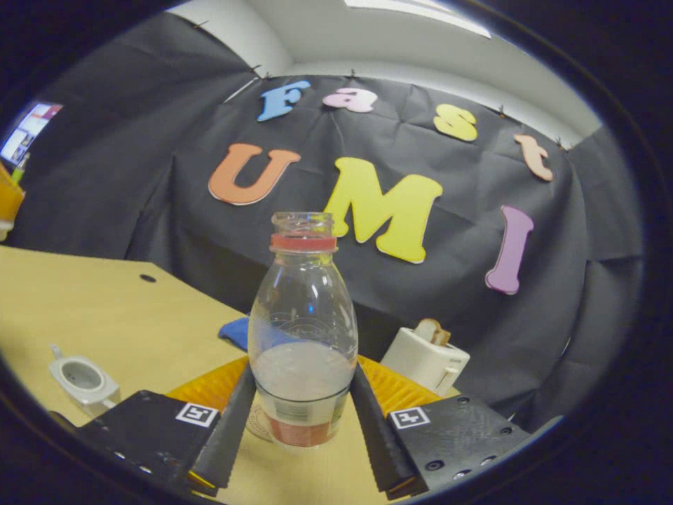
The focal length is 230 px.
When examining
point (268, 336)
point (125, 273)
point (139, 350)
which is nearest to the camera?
point (268, 336)

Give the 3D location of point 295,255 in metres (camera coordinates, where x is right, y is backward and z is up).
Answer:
(-0.018, -0.096, -0.002)

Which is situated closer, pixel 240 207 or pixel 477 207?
pixel 477 207

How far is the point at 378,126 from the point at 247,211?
0.618m

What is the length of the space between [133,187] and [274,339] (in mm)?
1071

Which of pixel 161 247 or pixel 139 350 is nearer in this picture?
pixel 139 350

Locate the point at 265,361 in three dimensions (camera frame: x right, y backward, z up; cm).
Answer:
(-3.3, -9.3, -6.1)

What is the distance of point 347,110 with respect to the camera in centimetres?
77.0

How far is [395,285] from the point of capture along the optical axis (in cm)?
59.9

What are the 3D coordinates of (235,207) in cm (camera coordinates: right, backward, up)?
(-34.4, -70.0, 18.0)

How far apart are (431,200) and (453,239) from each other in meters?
0.150

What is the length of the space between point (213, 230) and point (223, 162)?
34.6 centimetres

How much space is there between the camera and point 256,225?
67.9 centimetres

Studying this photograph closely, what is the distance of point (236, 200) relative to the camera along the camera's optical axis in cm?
70.5

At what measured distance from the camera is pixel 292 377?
90 millimetres

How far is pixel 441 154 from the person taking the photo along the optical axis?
672mm

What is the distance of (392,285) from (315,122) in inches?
30.39

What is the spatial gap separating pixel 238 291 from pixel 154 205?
2.099 ft

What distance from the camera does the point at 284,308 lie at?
0.093 m

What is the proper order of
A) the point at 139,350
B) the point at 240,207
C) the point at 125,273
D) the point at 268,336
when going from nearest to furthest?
the point at 268,336, the point at 139,350, the point at 125,273, the point at 240,207

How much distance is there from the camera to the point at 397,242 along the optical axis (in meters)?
0.623

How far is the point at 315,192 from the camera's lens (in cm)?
69.8
